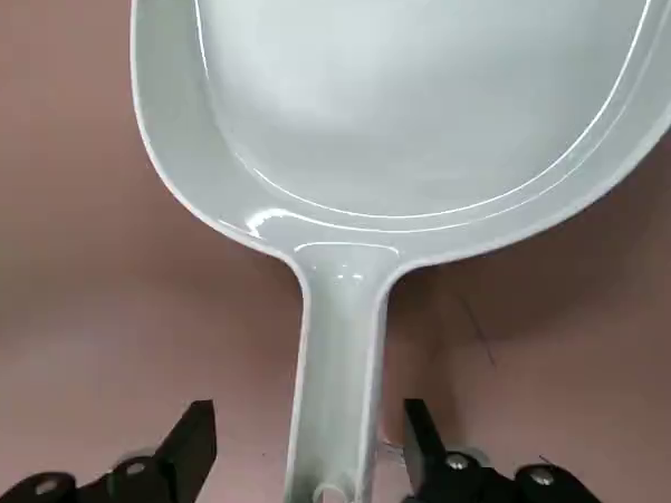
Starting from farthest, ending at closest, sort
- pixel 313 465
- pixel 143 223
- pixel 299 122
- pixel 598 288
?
pixel 143 223, pixel 299 122, pixel 598 288, pixel 313 465

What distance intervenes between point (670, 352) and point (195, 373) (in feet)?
0.789

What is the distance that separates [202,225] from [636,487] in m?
0.247

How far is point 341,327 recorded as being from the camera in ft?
0.487

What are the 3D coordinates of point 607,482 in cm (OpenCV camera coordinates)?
(12.3, 10.5, 19.2)

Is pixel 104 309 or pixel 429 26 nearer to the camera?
pixel 429 26

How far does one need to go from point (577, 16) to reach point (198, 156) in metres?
0.171

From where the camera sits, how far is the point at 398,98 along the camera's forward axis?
20.0 centimetres

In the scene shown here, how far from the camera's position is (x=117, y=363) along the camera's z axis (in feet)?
0.916

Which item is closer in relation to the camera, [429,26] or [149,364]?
[429,26]

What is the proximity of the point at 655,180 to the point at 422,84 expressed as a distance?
104 mm

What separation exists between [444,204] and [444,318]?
55 mm

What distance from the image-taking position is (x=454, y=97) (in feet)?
0.629

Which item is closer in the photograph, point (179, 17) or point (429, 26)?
point (429, 26)

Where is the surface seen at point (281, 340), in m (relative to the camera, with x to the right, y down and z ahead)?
(-0.029, 0.049, 0.237)

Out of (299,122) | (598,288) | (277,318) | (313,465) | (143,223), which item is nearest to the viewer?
(313,465)

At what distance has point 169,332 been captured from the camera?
262 mm

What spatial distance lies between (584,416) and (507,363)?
4.0cm

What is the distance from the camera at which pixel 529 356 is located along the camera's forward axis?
19.6 centimetres

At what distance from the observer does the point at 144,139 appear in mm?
185

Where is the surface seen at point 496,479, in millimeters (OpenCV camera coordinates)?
(39, 55, 103)

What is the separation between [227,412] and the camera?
255 mm

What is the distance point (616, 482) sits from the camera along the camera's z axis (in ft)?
0.627
